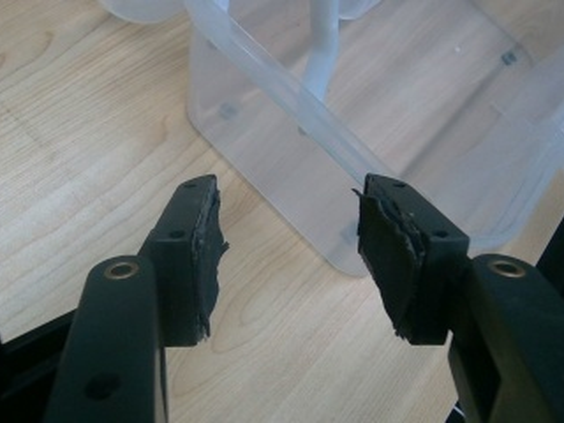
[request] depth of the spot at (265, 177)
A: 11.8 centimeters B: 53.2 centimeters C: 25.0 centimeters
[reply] C
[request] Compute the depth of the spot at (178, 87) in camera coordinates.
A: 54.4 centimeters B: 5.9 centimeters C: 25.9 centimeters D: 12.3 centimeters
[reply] C
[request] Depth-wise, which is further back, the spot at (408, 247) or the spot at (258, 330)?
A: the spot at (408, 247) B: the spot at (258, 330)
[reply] B
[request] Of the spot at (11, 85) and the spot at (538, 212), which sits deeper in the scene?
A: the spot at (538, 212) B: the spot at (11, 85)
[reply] A
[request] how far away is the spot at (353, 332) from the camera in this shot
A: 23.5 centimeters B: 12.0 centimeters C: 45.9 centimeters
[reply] A
